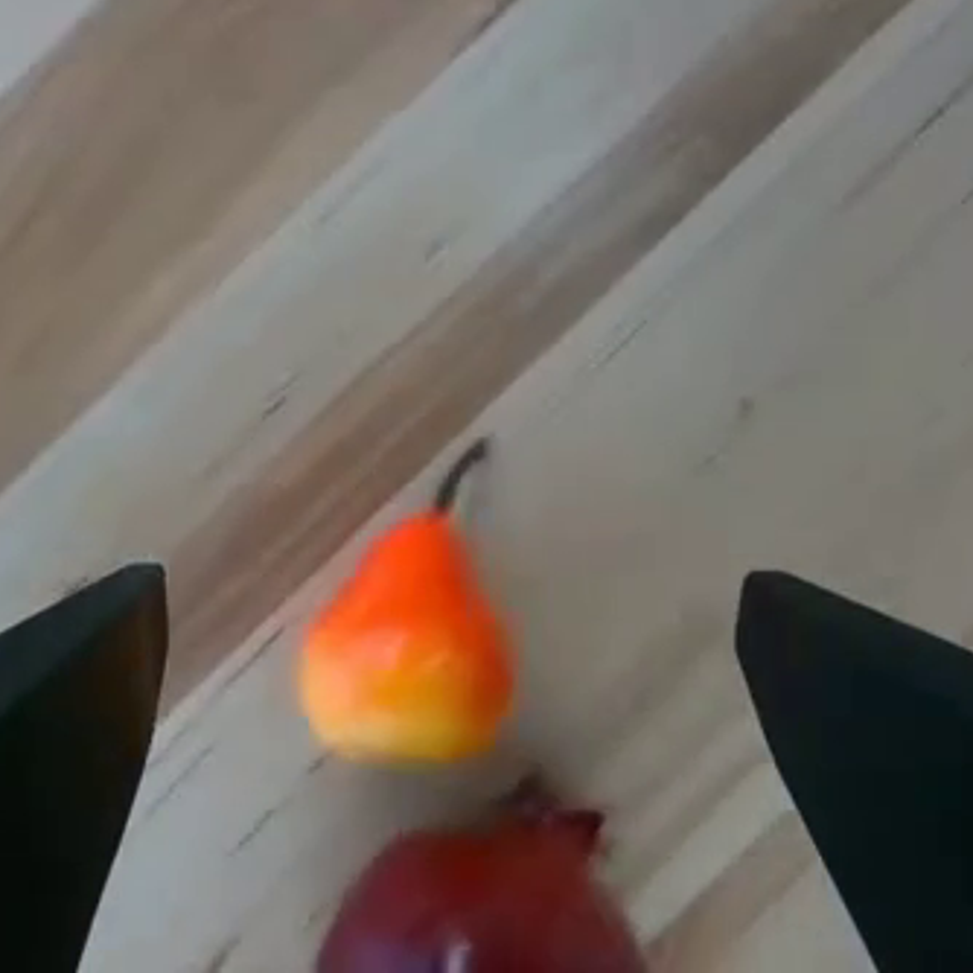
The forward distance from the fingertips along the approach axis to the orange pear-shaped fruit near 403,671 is 1.4 cm.
